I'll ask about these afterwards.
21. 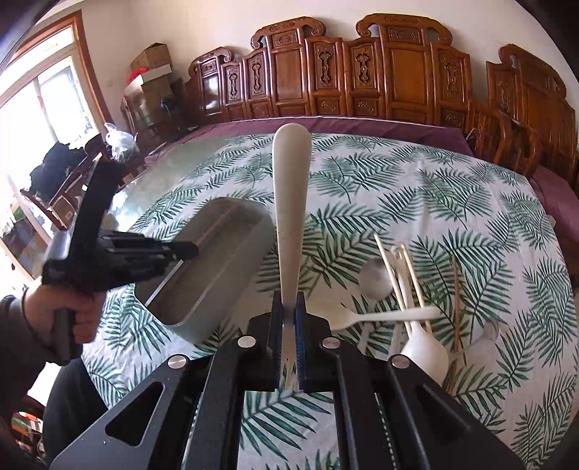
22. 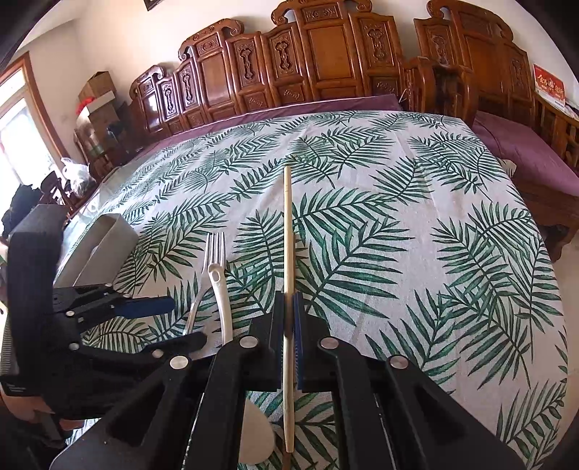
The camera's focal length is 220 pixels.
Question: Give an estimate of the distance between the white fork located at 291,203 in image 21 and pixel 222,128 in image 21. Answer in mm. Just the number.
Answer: 1542

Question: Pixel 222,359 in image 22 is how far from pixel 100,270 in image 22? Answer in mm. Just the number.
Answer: 294

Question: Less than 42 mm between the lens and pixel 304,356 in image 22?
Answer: no

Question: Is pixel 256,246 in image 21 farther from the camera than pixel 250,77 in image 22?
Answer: no

